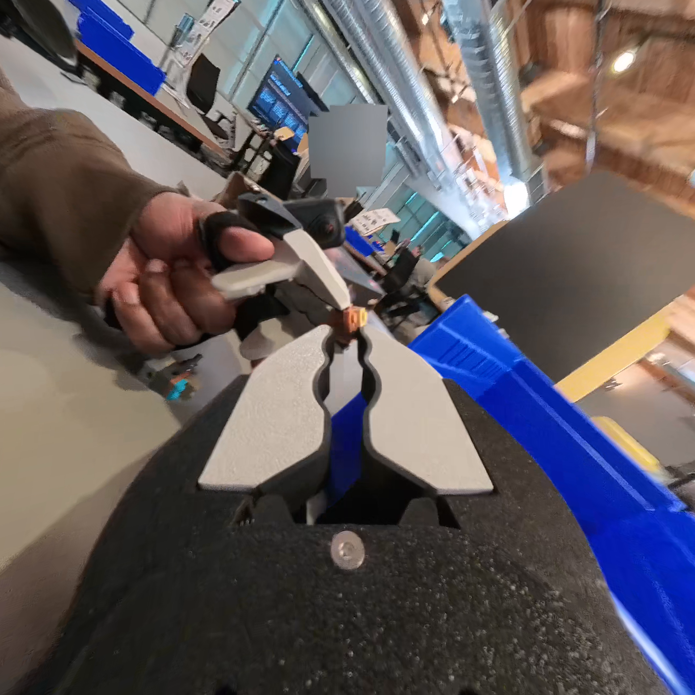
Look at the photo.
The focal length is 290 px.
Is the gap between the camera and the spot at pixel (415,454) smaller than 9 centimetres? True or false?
True.
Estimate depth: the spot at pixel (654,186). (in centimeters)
342.9 centimetres.
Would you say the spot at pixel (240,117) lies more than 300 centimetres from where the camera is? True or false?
True.
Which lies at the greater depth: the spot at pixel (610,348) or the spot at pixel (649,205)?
The spot at pixel (649,205).
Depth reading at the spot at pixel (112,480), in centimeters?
14.7 centimetres.
